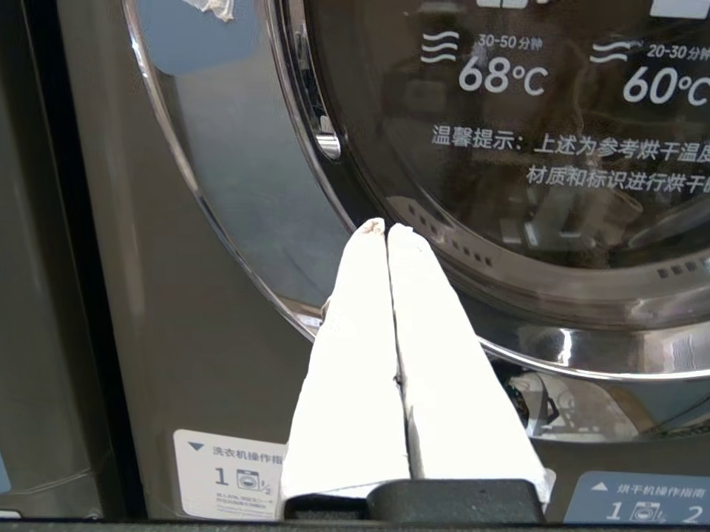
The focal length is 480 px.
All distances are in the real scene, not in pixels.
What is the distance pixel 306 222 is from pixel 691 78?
209 millimetres

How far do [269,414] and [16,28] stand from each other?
28.1cm

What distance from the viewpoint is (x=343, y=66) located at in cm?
23.6

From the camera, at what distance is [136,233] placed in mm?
296

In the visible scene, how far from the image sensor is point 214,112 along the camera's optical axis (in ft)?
0.730

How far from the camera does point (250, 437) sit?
1.153 feet

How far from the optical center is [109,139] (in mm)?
276

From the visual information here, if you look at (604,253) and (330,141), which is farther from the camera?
(604,253)

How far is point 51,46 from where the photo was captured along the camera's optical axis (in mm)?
268

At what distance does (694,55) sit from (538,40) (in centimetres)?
8.0

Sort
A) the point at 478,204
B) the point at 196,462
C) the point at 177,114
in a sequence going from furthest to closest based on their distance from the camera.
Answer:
1. the point at 196,462
2. the point at 478,204
3. the point at 177,114

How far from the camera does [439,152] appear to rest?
0.847 feet

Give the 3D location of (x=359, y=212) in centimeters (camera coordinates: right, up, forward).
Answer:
(0.2, 2.8, 25.0)

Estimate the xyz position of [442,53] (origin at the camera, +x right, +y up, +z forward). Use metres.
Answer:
(0.043, 0.106, 0.243)

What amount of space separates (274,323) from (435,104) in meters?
0.168

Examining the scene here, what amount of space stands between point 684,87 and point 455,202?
0.418 ft

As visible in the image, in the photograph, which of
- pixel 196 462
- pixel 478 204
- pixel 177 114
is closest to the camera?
pixel 177 114

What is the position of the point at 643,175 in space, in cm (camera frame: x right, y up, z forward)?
(15.6, 4.9, 26.6)

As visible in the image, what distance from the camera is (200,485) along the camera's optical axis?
371 millimetres

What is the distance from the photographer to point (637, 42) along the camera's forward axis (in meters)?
0.240

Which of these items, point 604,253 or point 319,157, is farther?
point 604,253

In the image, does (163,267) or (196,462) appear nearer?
(163,267)

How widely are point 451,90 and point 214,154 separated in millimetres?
123
